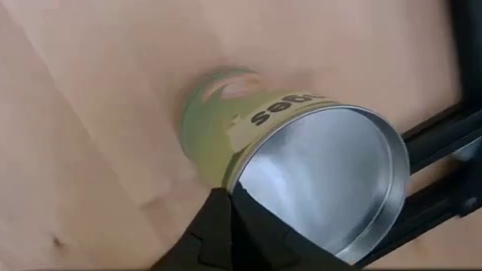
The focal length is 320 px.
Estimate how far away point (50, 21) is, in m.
0.17
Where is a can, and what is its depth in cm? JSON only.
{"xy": [308, 149], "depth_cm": 13.8}
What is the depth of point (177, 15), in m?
0.18
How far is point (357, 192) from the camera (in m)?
0.14
